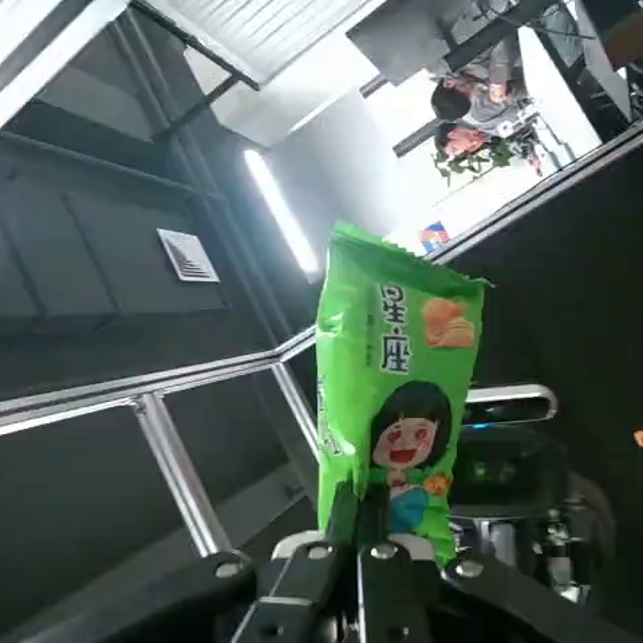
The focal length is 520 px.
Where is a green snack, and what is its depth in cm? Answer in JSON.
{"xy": [399, 315], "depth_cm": 14.3}
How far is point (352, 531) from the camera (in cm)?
12.0
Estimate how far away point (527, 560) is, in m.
0.26
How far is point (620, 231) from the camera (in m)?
1.23
